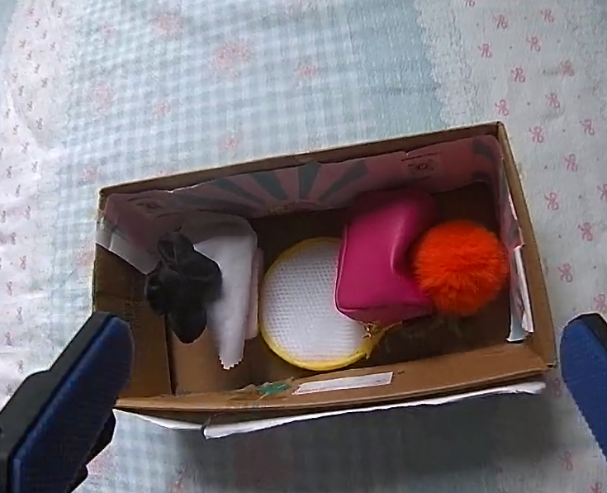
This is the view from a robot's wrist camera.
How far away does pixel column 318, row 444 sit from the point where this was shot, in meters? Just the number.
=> 0.395
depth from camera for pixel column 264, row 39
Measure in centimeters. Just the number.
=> 49.7
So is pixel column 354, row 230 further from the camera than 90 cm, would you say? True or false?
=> False
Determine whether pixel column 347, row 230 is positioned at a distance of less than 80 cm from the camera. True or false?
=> True
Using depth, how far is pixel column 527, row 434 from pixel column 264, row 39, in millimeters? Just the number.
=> 449
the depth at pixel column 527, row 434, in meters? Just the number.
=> 0.346
